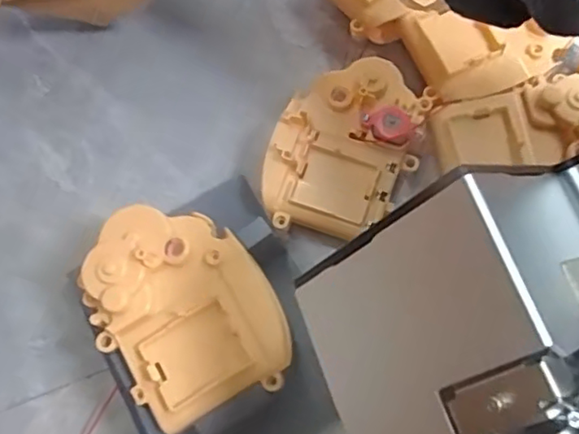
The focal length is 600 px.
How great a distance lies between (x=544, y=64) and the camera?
31.2 centimetres

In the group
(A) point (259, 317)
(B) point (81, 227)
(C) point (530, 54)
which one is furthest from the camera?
(B) point (81, 227)

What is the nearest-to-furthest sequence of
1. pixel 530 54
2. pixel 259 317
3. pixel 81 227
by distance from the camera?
pixel 259 317, pixel 530 54, pixel 81 227

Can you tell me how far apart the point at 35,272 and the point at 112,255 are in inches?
3.79

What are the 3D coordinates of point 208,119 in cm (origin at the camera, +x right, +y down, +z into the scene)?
(-4.6, -5.7, 36.1)

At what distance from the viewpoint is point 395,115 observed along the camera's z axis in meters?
0.300

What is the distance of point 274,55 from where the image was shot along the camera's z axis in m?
0.366

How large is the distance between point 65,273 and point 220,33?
0.168m

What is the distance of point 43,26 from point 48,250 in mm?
146

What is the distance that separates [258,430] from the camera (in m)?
0.281

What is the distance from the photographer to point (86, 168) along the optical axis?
14.34 inches

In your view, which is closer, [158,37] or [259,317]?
[259,317]

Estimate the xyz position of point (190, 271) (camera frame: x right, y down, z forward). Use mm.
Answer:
(-43, 24, 277)

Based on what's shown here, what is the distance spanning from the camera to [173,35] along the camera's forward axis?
1.259 feet

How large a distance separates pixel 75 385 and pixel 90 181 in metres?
0.113

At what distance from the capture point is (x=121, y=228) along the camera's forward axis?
0.916 ft

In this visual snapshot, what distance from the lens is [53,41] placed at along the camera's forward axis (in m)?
0.390

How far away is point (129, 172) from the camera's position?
358 mm

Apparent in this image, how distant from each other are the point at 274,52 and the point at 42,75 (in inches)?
5.56

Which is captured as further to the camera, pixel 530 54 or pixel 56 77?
pixel 56 77

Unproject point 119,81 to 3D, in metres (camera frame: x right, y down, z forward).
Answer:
(-0.100, -0.081, 0.376)

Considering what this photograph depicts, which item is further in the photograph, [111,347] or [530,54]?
[530,54]

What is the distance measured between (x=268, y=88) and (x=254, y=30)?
4.0 centimetres
